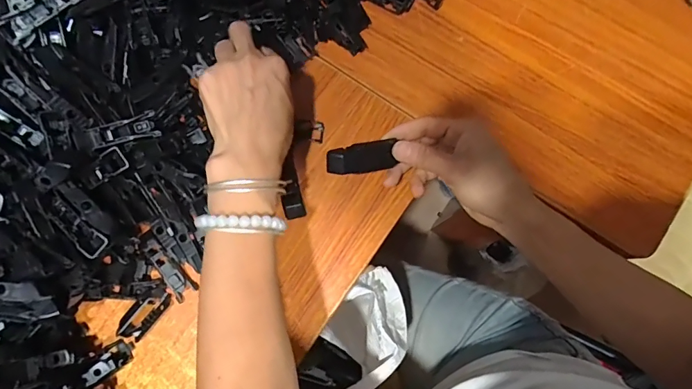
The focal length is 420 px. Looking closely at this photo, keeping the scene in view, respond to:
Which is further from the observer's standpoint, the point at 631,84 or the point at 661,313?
the point at 631,84

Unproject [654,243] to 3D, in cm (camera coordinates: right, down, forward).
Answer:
(27.1, 4.3, 36.8)

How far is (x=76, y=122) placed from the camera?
34.1 cm

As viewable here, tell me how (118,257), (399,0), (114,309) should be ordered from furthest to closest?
(399,0), (114,309), (118,257)

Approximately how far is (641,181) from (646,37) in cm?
14.4

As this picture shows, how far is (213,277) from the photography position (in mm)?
265

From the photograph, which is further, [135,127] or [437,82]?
[437,82]

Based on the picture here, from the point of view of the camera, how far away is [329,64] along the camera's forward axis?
15.96 inches

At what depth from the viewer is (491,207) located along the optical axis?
31.3 cm

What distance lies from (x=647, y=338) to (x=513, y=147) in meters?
0.19

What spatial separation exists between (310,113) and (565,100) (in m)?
0.24

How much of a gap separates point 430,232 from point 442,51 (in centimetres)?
59.5

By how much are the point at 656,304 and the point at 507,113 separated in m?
0.20

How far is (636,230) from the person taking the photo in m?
0.37

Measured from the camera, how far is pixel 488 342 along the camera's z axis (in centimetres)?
45.3

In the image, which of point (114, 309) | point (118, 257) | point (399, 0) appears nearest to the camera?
point (118, 257)

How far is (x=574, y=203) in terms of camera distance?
375mm

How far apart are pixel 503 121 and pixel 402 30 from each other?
133 millimetres

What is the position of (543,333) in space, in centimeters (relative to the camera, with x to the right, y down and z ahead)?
(21.1, 14.9, 44.7)

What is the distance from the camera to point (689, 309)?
1.091 feet

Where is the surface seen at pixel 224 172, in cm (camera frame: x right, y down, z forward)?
(-8.7, -1.6, 29.9)

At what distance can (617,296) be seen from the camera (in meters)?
0.35

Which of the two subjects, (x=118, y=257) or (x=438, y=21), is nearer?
(x=118, y=257)
